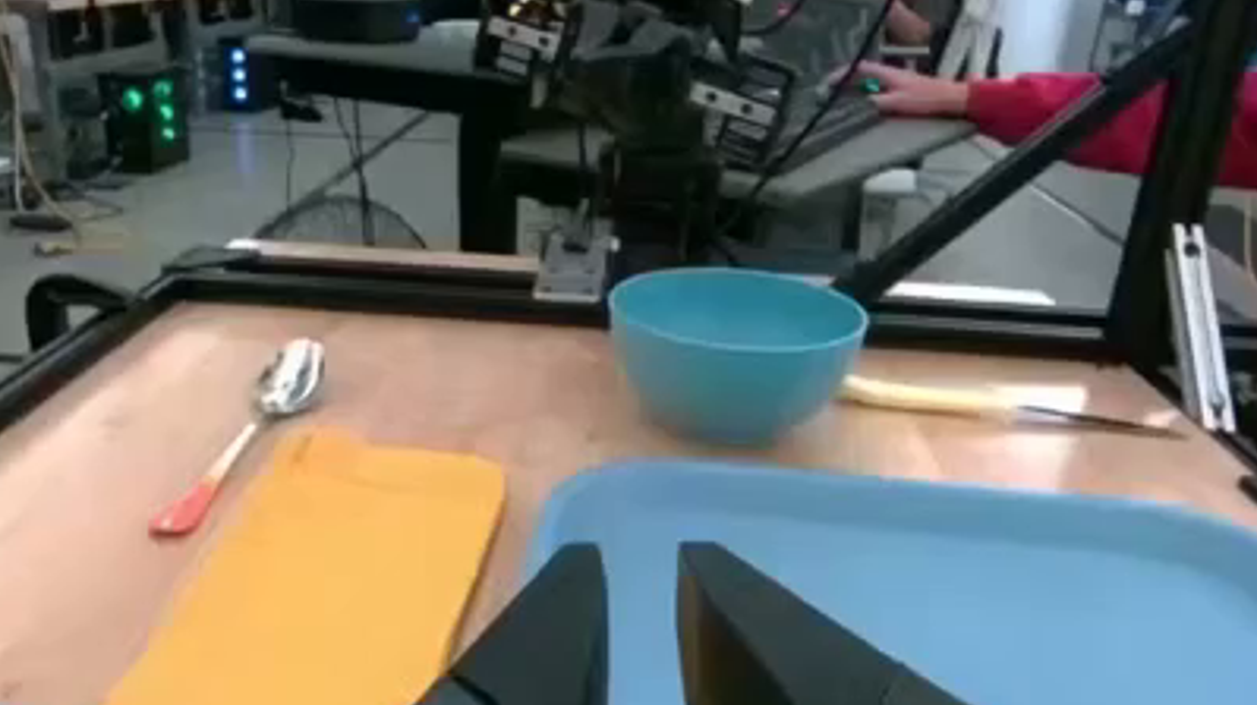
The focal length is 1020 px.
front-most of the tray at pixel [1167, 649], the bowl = tray
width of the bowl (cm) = 13.4
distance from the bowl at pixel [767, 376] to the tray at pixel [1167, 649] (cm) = 23.1
